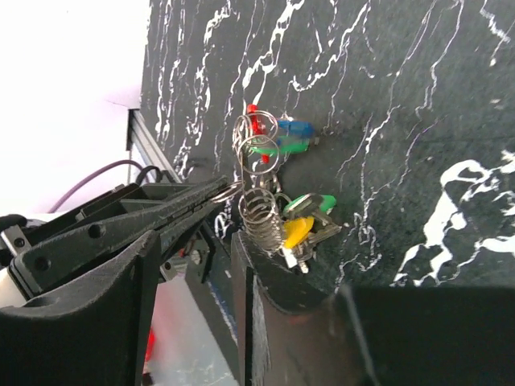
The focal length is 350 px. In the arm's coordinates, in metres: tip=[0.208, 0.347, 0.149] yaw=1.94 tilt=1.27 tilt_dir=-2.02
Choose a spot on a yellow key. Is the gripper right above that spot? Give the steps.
Yellow key: pixel (298, 227)
Going straight down, the gripper lands at: (400, 216)
Gap right in the image: about -0.064 m
Gap up in the image: about -0.015 m
Image right, in the arm's axes = (cos(yaw), sin(yaw)) = (cos(1.94), sin(1.94)) = (-0.361, 0.933)
Image up, in the arm's axes = (-sin(yaw), cos(yaw)) = (-0.933, -0.361)
Move = gap right * image right + gap up * image up = -0.064 * (-0.361, 0.933) + (-0.015) * (-0.933, -0.361) = (0.037, -0.054) m
Target = tip + move = (0.208, 0.347) + (0.037, -0.054) = (0.245, 0.293) m
Length of the move = sqrt(0.037^2 + (-0.054)^2) = 0.065 m
Lined up (within 0.02 m)? 0.065 >= 0.02, so no
